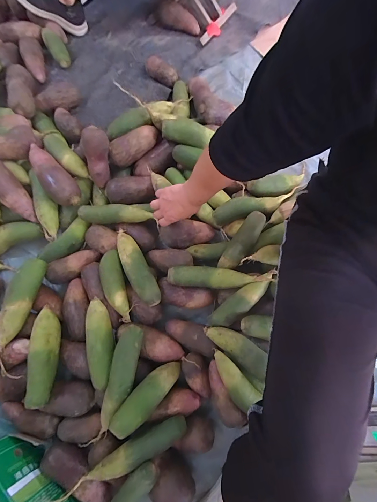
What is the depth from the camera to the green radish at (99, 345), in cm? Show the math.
Edge pixels: (99, 299), (99, 391)
True size across the line of sight ~ 21.4 cm
Size in the image = 391 - 299 = 92 px
Focal length ~ 240 px
Depth = focal length * true size / size in the image = 240 * 21.4 / 92 = 55.8 cm
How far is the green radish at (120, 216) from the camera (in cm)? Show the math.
Edge pixels: (78, 216), (151, 212)
True size across the line of sight ~ 20.1 cm
Size in the image = sqrt((151 - 78)**2 + (216 - 212)**2) = 73 px
Depth = focal length * true size / size in the image = 240 * 20.1 / 73 = 66.1 cm
